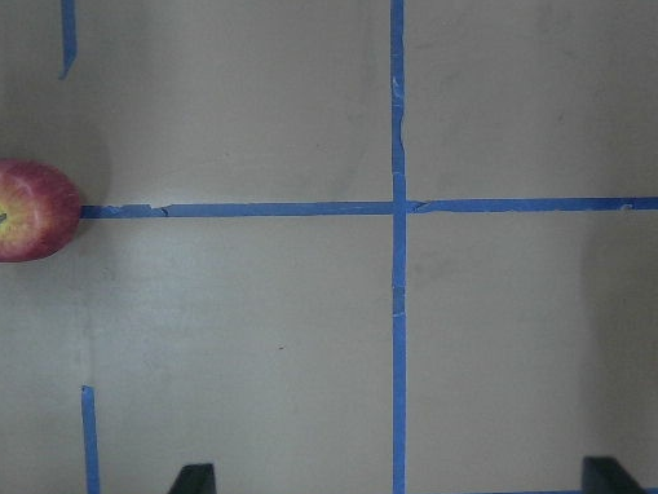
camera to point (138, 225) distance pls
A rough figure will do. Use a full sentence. The camera is separated from point (138, 225) by 0.46 meters.
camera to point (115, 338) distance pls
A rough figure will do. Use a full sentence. The camera is separated from point (115, 338) by 0.47 meters.
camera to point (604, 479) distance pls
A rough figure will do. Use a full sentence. The camera is separated from point (604, 479) by 0.13 meters.
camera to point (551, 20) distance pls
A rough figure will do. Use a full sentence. The camera is separated from point (551, 20) by 0.44 meters.
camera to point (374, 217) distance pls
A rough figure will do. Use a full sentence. The camera is separated from point (374, 217) by 0.46 meters.
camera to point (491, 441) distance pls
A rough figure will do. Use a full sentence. The camera is separated from point (491, 441) by 0.48 meters.
